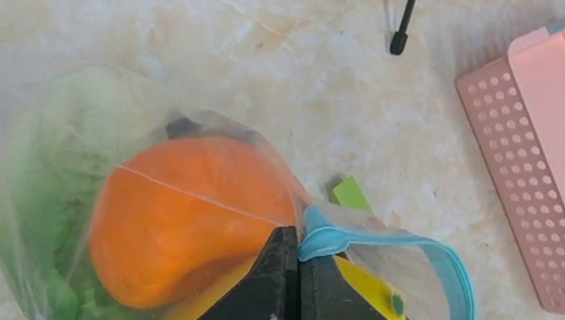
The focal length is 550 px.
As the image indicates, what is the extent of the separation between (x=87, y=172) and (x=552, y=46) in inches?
21.18

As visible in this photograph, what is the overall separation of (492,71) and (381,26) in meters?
0.115

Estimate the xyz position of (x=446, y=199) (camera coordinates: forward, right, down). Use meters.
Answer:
(0.546, 0.164, 0.039)

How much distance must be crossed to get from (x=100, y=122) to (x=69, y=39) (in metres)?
0.067

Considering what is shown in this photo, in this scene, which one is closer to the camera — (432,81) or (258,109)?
(258,109)

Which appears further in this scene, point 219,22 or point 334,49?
point 334,49

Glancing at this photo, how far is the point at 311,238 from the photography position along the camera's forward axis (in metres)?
0.137

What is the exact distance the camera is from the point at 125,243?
20.7 centimetres

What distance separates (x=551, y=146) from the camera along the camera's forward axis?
2.032 feet

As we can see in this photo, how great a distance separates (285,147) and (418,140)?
14.6cm

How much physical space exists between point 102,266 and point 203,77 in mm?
265

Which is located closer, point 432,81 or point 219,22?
point 219,22

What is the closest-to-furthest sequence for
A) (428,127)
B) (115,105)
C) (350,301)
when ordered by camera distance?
(350,301)
(115,105)
(428,127)

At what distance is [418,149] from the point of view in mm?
540

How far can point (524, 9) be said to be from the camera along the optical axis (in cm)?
63.5

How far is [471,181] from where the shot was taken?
1.850 ft

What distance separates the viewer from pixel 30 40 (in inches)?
15.94

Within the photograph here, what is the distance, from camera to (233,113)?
46.3 cm

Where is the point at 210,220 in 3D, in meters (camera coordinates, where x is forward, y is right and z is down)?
(0.204, -0.026, 0.022)

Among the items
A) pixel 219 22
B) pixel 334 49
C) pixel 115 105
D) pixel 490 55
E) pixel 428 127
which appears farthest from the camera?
pixel 490 55

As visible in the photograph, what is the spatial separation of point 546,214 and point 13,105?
0.473 metres

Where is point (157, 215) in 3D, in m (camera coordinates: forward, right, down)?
(0.206, -0.046, 0.021)

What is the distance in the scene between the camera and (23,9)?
1.332ft
